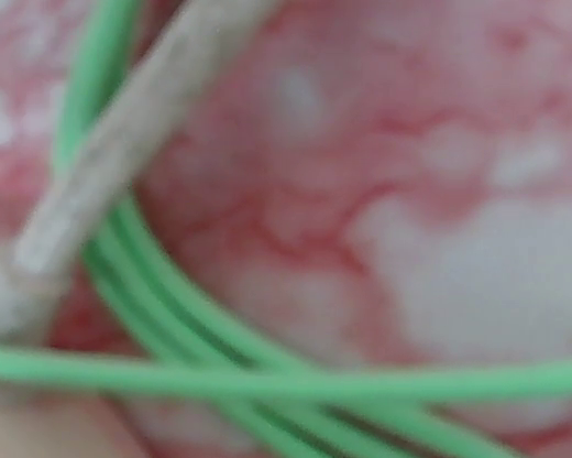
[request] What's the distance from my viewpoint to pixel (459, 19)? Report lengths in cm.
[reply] 7.3 cm
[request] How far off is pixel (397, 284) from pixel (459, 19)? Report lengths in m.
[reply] 0.030 m
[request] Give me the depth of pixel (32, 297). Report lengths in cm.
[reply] 8.3 cm
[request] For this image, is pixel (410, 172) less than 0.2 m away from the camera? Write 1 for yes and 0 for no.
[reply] 1
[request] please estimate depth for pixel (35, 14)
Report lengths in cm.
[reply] 9.3 cm
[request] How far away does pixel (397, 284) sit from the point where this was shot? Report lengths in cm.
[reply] 8.2 cm
